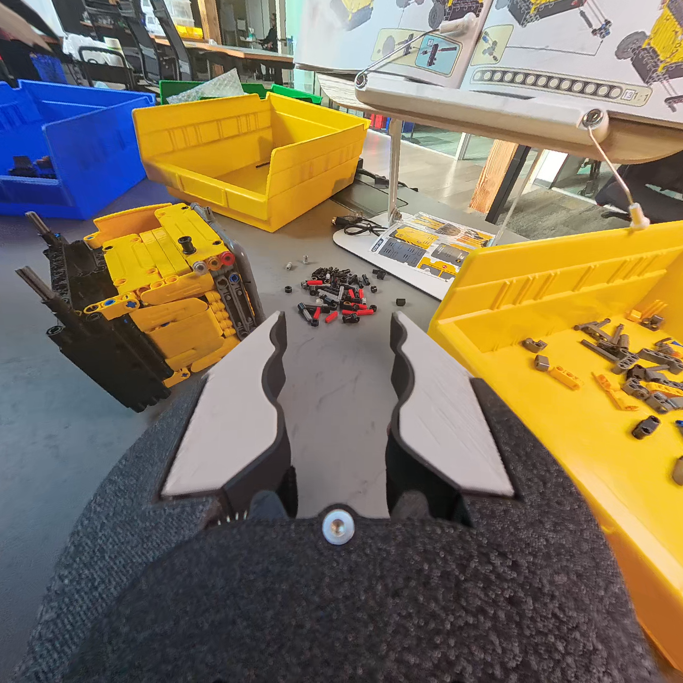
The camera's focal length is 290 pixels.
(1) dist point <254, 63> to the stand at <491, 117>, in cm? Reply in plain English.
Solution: Around 376.5 centimetres, point to point.
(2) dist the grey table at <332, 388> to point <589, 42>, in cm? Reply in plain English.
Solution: Around 30.3 centimetres, point to point.
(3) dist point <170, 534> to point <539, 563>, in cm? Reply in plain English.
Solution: Around 6.7 centimetres, point to point.
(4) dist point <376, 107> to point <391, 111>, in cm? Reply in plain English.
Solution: Around 1.7 centimetres, point to point.
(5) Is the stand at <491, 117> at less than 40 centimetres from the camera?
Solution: yep
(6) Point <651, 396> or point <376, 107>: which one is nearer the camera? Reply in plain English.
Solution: That's point <651, 396>.
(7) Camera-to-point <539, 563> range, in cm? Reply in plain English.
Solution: Depth: 5.0 centimetres.
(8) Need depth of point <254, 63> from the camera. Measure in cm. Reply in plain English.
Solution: 282.1 centimetres.
